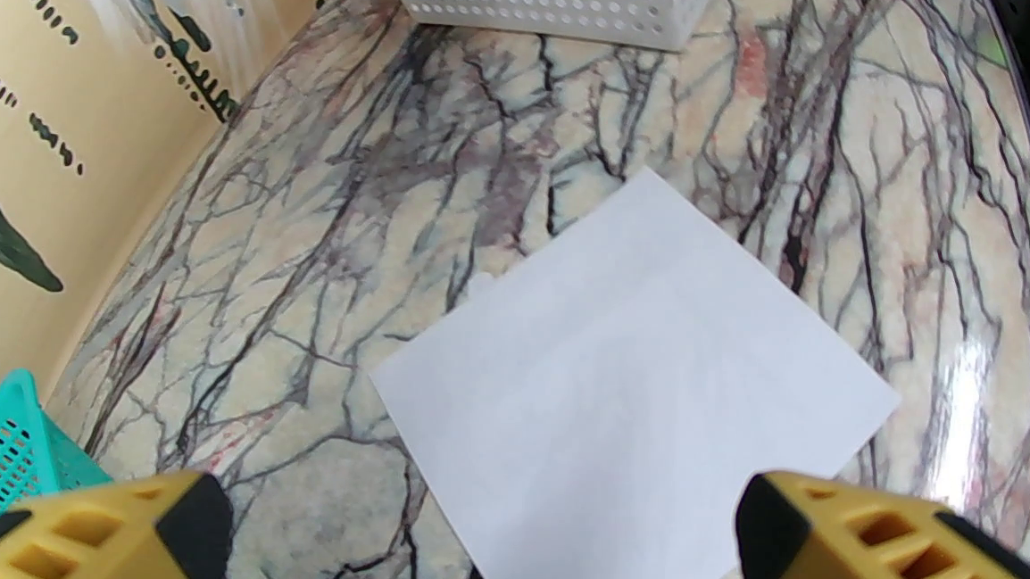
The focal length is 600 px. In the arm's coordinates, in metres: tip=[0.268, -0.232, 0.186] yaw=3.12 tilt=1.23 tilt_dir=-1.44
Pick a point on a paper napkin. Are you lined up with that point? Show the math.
Paper napkin: at (635, 389)
Going straight down, the gripper lands at: (620, 577)
Gap right in the image: about 0.018 m
Gap up in the image: about 0.088 m
Image right, in the arm's axes = (cos(yaw), sin(yaw)) = (cos(3.12), sin(3.12)) = (-1.000, 0.022)
Image up, in the arm's axes = (-sin(yaw), cos(yaw)) = (-0.022, -1.000)
Move = gap right * image right + gap up * image up = 0.018 * (-1.000, 0.022) + 0.088 * (-0.022, -1.000) = (-0.020, -0.088) m
Target = tip + move = (0.268, -0.232) + (-0.020, -0.088) = (0.248, -0.320) m
Distance to move = sqrt((-0.020)^2 + (-0.088)^2) = 0.090 m
Lined up (within 0.02 m)? 0.090 >= 0.02, so no
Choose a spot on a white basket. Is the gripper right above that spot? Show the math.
White basket: at (545, 4)
Going straight down, the gripper lands at: (620, 577)
Gap right in the image: about 0.019 m (as if seen from straight overhead; perspective puts the point's pixel left of the landing spot)
Gap up in the image: about 0.373 m
Image right, in the arm's axes = (cos(yaw), sin(yaw)) = (cos(3.12), sin(3.12)) = (-1.000, 0.022)
Image up, in the arm's axes = (-sin(yaw), cos(yaw)) = (-0.022, -1.000)
Move = gap right * image right + gap up * image up = 0.019 * (-1.000, 0.022) + 0.373 * (-0.022, -1.000) = (-0.027, -0.373) m
Target = tip + move = (0.268, -0.232) + (-0.027, -0.373) = (0.241, -0.605) m
Distance to move = sqrt((-0.027)^2 + (-0.373)^2) = 0.374 m
Lined up (within 0.02 m)? 0.374 >= 0.02, so no
